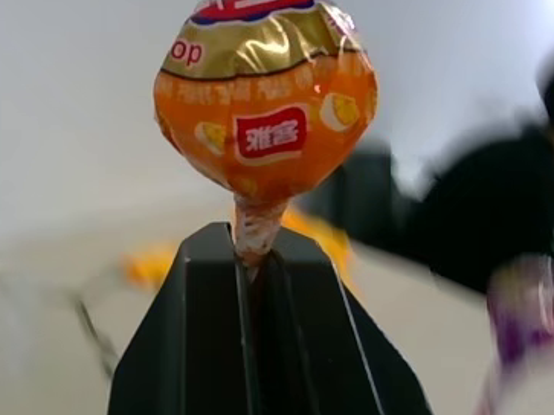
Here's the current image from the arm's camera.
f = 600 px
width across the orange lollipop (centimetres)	3
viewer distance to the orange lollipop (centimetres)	8
